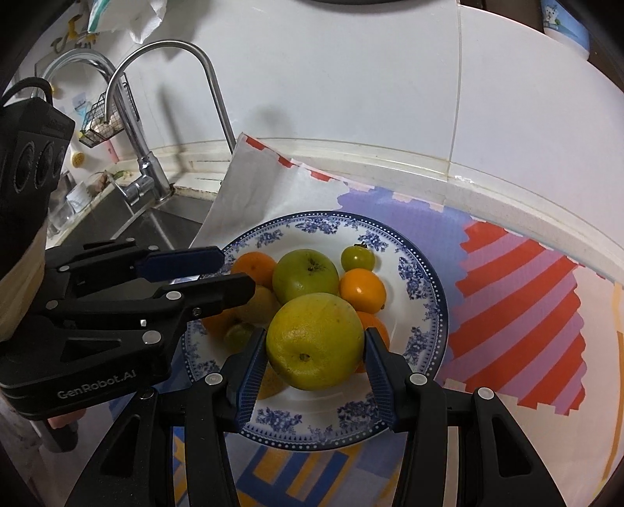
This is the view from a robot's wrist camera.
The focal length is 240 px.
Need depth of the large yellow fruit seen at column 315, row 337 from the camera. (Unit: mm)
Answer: approx. 95 mm
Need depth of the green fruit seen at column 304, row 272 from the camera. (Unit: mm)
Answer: approx. 165 mm
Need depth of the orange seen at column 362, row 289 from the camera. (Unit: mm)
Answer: approx. 168 mm
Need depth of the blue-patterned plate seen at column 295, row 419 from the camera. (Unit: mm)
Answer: approx. 131 mm
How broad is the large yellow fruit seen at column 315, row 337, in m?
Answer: approx. 0.044 m
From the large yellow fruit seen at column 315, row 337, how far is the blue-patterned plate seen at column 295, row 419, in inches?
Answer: approx. 3.1 in
